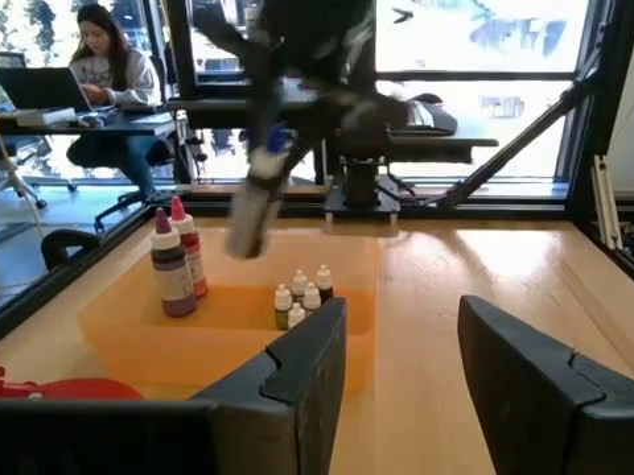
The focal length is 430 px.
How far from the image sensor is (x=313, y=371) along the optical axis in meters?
0.068

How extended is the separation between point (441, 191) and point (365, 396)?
0.487 meters

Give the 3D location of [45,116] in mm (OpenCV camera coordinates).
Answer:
(-1145, -512, 1917)

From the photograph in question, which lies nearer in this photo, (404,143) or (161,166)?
(404,143)

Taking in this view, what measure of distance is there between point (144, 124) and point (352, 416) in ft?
6.327

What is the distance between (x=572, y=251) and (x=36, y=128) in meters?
2.060

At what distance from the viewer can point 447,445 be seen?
0.313 metres

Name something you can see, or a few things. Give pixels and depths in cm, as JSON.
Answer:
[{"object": "person", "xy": [107, 60], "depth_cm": 257.2}]

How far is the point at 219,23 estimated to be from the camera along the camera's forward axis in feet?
1.065

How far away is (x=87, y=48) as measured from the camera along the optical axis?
2538mm

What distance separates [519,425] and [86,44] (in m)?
2.969

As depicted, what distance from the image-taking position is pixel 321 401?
0.241 feet

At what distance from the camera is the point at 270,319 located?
18.65 inches

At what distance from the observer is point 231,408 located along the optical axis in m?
0.040

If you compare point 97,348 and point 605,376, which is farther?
point 97,348

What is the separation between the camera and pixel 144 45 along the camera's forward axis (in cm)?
327.9

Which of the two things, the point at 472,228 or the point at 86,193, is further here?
the point at 86,193

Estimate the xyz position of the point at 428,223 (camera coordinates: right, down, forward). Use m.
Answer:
(0.192, -0.024, 0.719)
